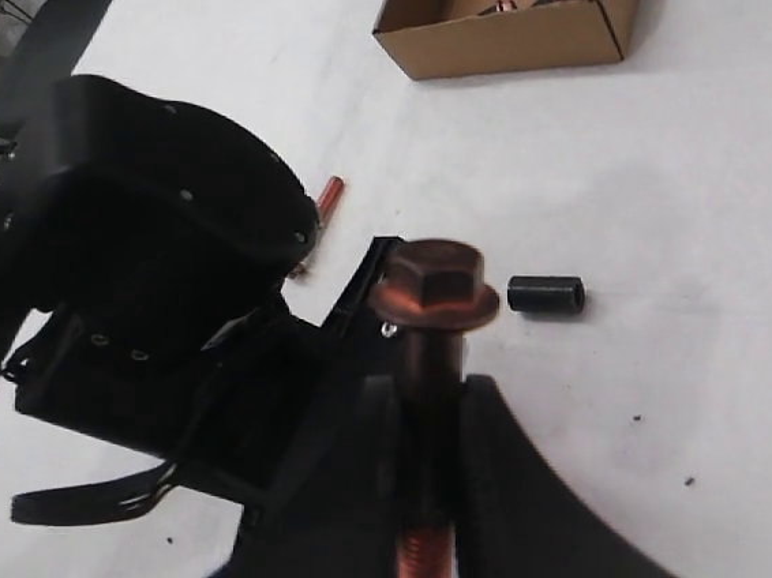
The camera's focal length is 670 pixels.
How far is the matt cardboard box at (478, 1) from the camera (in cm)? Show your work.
Physical size ≈ 14.9 cm
Edge pixels: (386, 1), (639, 1)
Size in pixels = 639 - 386 = 253 px
Distance = focal length * physical size / size in pixels = 670 * 14.9 / 253 = 39.5 cm
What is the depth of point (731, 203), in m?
0.305
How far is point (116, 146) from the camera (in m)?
0.161
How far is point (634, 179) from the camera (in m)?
0.334
